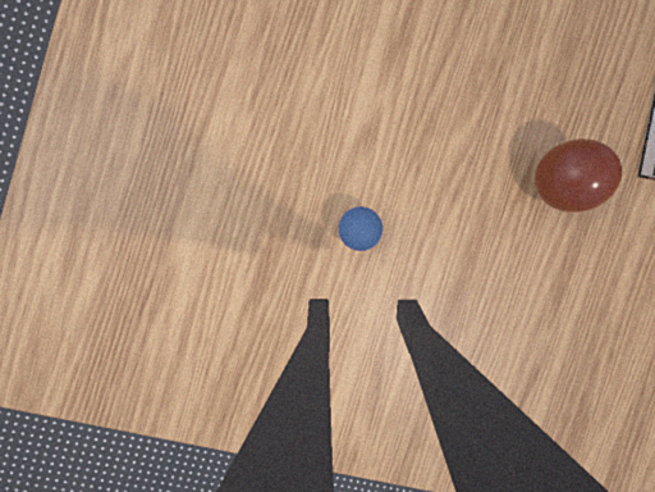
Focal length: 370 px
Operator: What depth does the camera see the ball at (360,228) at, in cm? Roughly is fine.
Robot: 20 centimetres.
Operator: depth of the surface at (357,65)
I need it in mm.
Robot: 214 millimetres.
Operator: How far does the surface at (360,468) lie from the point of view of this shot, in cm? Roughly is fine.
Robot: 24 centimetres.
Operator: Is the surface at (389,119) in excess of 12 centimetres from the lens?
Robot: Yep.
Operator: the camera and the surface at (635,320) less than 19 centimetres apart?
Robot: Nope.
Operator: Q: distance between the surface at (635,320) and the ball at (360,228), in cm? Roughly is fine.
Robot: 22 centimetres.
